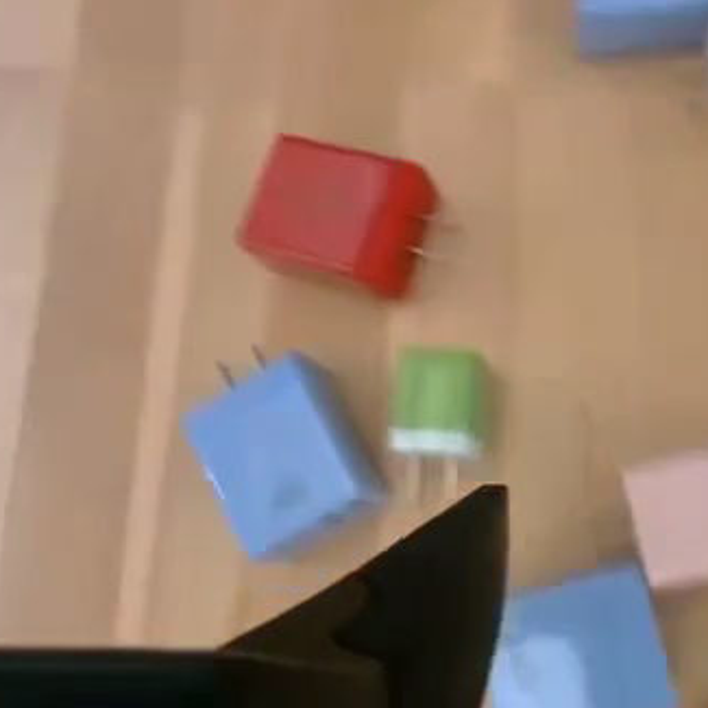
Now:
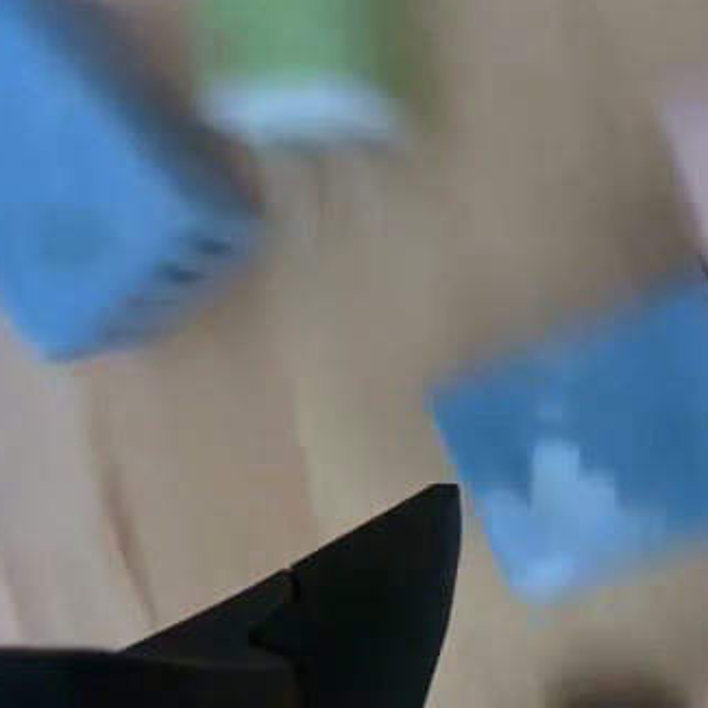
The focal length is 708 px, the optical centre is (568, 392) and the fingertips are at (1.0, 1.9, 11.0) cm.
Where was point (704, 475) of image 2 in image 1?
[625, 679]
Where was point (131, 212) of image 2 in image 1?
[326, 483]
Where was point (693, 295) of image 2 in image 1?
[627, 572]
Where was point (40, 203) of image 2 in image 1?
[276, 470]
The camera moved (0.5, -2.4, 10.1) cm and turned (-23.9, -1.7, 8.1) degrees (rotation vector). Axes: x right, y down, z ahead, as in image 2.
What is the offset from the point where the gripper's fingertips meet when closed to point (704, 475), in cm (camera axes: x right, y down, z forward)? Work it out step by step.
Same point in image 1: (625, 679)
Lens distortion: small
Corrected for the turn = (625, 679) rotated by (23.9, 1.7, -8.1) degrees = (659, 359)
Disparity in y = 359 - 475 = -116 px
Pixels from centre = 359 - 392 = -33 px
Depth = (focal length · move down - pixels from centre · move ahead) / disparity = (708 · (-2.4) - (-33) · 10.1) / (-116) = (-1699.2 - (-333.3)) / (-116) = -1365.9 / (-116) = 11.8 cm
Right of the camera = (x - centre x) · depth / focal length = (704 - 568) · 11.8 / 708 = 2.3 cm
Down from the camera = (y - centre y) · depth / focal length = (475 - 392) · 11.8 / 708 = 1.4 cm
From the fingertips = (right, down, depth) - fingertips = (2.3, 1.4, 11.8) - (1.0, 1.9, 11.0) = (1.3, -0.5, 0.8) cm
Between the fingers? maybe
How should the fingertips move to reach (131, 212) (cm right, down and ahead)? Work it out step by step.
Same point in image 1: (326, 483)
Lens distortion: small
Corrected for the turn = (326, 483) rotated by (23.9, 1.7, -8.1) degrees = (338, 216)
Disparity in x = 338 - 131 = 207 px
Pixels from centre = 338 - 568 = -230 px
Depth = (focal length · move right - pixels from centre · move ahead) / disparity = (708 · 0.5 - (-230) · 10.1) / 207 = (354 - (-2323)) / 207 = 2677 / 207 = 12.9 cm
Right of the camera = (x - centre x) · depth / focal length = (131 - 568) · 12.9 / 708 = -8.0 cm
Down from the camera = (y - centre y) · depth / focal length = (212 - 392) · 12.9 / 708 = -3.3 cm
From the fingertips = (right, down, depth) - fingertips = (-8.0, -3.3, 12.9) - (1.0, 1.9, 11.0) = (-9.0, -5.2, 1.9) cm
Between the fingers? no
